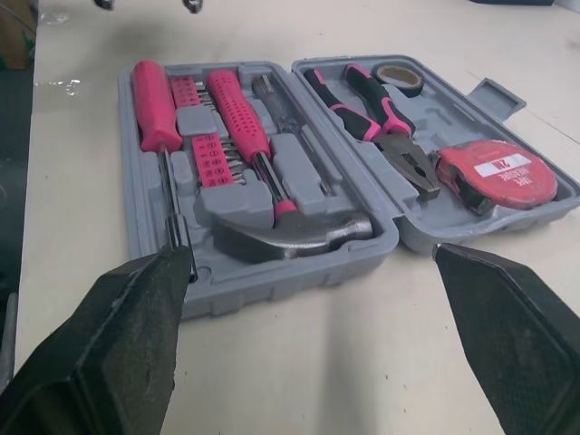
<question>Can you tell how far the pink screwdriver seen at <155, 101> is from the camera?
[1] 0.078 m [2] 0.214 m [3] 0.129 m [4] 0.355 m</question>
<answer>2</answer>
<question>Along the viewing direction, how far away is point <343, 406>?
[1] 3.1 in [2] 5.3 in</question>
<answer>2</answer>
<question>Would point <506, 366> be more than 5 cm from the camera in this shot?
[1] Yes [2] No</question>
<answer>1</answer>
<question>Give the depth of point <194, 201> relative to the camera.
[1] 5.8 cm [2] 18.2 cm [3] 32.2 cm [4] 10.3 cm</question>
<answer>2</answer>
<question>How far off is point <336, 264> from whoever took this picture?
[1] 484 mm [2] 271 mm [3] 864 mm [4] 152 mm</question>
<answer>4</answer>
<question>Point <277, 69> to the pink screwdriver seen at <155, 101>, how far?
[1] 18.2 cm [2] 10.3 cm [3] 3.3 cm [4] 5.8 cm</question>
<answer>2</answer>
